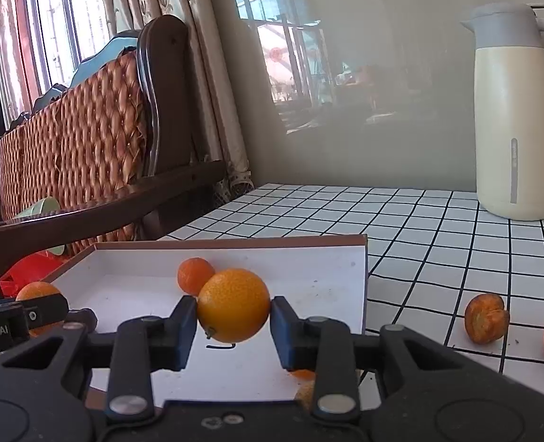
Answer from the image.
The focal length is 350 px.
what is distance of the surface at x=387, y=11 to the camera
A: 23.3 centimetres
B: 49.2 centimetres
B: 49.2 centimetres
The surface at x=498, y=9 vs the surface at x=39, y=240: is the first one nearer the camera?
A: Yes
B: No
A: Yes
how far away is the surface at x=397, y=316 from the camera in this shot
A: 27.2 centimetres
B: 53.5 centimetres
A: 27.2 centimetres
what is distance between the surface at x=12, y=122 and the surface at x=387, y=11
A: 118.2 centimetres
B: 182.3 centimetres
B: 182.3 centimetres
